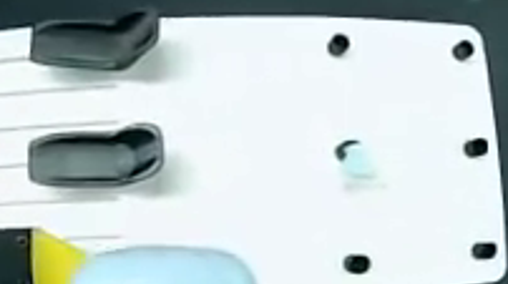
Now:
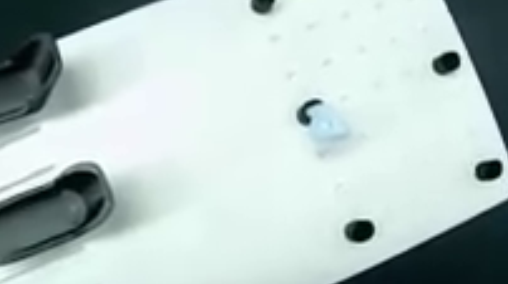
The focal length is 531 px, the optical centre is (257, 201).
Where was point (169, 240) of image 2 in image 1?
[195, 215]
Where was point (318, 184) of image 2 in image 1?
[335, 212]
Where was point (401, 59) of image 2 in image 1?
[438, 131]
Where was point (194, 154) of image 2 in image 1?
[240, 152]
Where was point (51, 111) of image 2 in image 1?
[132, 74]
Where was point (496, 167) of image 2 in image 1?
[492, 250]
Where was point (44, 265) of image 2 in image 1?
[80, 200]
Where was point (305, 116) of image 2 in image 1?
[342, 152]
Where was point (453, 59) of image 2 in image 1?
[483, 146]
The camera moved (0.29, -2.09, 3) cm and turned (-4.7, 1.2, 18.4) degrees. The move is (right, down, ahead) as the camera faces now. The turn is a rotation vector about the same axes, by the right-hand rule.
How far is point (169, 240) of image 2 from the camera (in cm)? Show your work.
Match in image 1: (195, 215)
Lens distortion: small
Without the rotation = (195, 215) rotated by (4.7, -1.2, -18.4) degrees = (185, 193)
Disparity in y = 193 - 240 = -47 px
Pixels from centre = 193 - 201 = -8 px
Depth = (focal length * move down - pixels from centre * move ahead) / disparity = (531 * (-2.09) - (-8) * 3) / (-47) = (-1109.79 - (-24)) / (-47) = -1085.79 / (-47) = 23.1 cm
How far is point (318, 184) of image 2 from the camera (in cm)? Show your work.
Match in image 1: (335, 212)
Lens distortion: small
Without the rotation = (335, 212) rotated by (4.7, -1.2, -18.4) degrees = (317, 146)
Disparity in y = 146 - 184 = -38 px
Pixels from centre = 146 - 201 = -55 px
Depth = (focal length * move down - pixels from centre * move ahead) / disparity = (531 * (-2.09) - (-55) * 3) / (-38) = (-1109.79 - (-165)) / (-38) = -944.79 / (-38) = 24.9 cm
